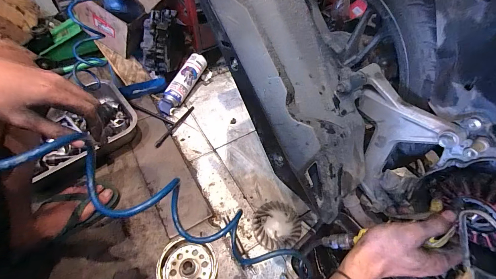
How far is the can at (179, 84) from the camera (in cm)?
85.6
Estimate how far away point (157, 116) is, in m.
0.80
